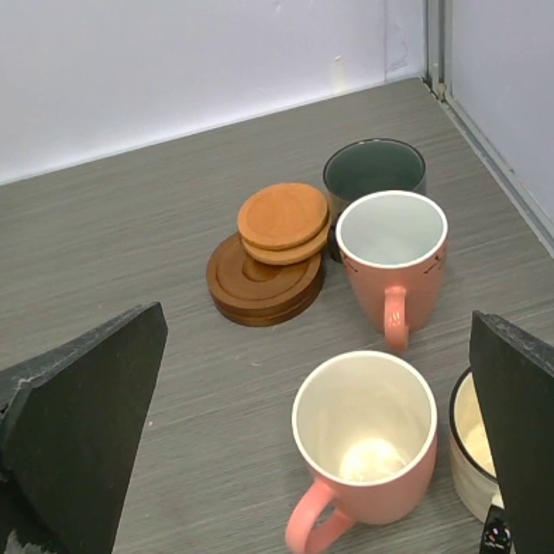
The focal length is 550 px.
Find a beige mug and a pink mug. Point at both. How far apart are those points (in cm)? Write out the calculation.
Beige mug: at (477, 484), depth ≈ 31.6 cm
Pink mug: at (364, 409), depth ≈ 36.1 cm
Gap in the image plane ≈ 6.9 cm
Depth gap = 36.1 - 31.6 = 4.5 cm
Distance = sqrt(gap in the image plane^2 + depth gap^2) = sqrt(6.9^2 + 4.5^2) = 8.2 cm
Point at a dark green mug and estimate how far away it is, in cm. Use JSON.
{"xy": [375, 165], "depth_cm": 51.1}
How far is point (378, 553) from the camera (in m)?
0.35
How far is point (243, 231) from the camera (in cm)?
52.0
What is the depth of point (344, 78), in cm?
75.8
